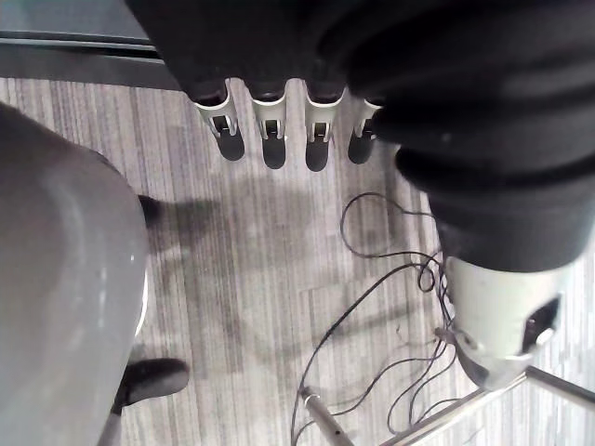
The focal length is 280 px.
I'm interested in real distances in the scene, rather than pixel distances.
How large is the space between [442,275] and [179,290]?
650 millimetres

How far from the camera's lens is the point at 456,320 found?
4.59 inches

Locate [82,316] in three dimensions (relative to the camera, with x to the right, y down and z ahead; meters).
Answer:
(-0.122, 0.046, 0.154)

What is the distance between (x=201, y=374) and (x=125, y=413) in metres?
0.150

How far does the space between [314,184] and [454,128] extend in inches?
23.04

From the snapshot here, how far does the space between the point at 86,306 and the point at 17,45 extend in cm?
44.0

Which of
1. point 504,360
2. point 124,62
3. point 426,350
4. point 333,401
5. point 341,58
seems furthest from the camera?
point 426,350

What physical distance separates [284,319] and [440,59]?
0.621 meters

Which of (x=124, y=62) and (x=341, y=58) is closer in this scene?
(x=341, y=58)

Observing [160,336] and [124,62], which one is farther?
[160,336]

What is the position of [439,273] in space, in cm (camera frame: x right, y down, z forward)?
(35.6, 11.3, 75.7)

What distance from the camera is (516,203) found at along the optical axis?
0.205 ft

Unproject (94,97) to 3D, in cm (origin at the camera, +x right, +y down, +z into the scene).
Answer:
(-37.3, -23.7, 49.7)

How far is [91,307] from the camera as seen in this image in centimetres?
16.0

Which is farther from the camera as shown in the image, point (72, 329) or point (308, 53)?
point (72, 329)

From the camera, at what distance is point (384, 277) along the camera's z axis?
2.303ft

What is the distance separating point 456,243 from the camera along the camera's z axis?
0.276ft

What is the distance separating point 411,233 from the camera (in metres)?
0.721

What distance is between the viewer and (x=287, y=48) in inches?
2.72

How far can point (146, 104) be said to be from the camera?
1.721 feet

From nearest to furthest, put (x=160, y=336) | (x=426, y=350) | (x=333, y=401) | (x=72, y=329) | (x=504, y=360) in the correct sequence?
(x=504, y=360) < (x=72, y=329) < (x=160, y=336) < (x=333, y=401) < (x=426, y=350)

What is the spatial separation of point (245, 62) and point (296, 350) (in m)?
0.641

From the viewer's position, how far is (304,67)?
7.6 cm
